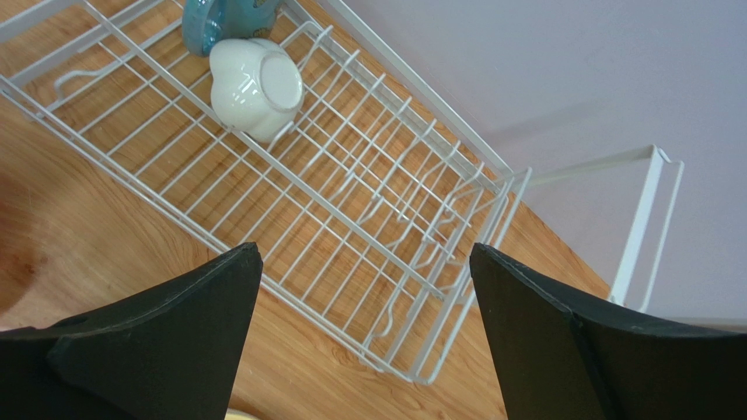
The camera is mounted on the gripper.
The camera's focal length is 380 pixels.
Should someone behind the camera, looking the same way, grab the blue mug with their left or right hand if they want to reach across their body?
right
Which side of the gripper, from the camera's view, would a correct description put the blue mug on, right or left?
left
